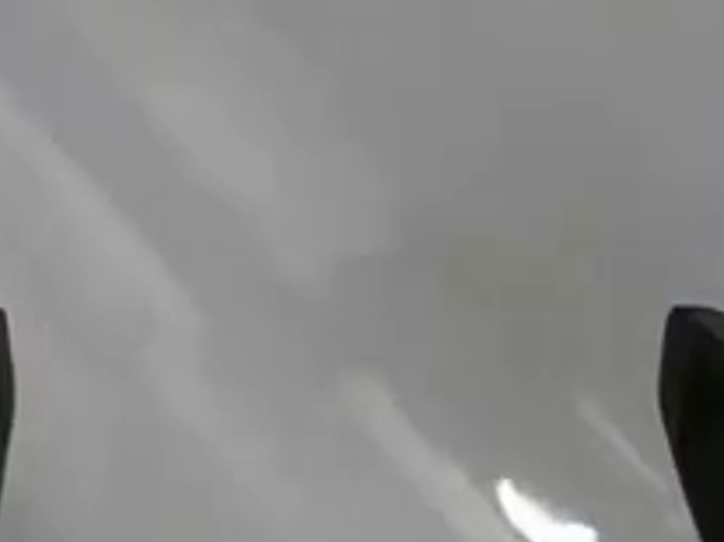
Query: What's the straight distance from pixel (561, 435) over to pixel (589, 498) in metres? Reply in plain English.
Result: My estimate is 0.018 metres.
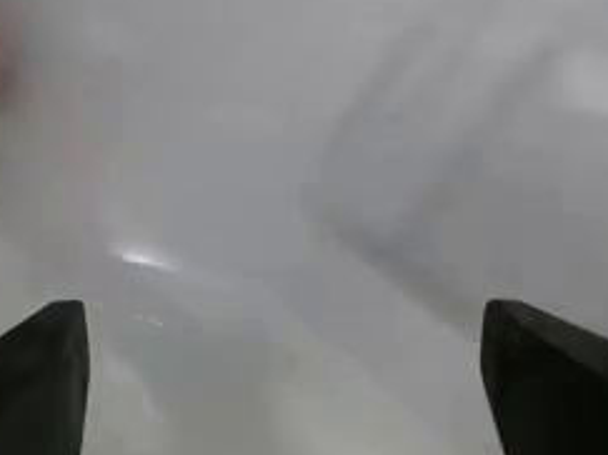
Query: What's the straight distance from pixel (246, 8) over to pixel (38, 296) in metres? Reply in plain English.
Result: My estimate is 0.200 metres.
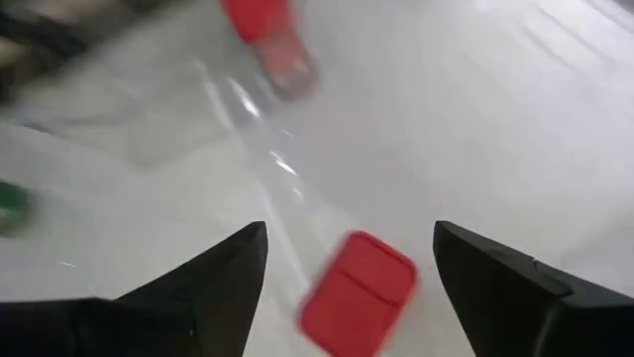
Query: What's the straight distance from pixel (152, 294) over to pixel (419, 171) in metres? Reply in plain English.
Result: My estimate is 0.245 metres.
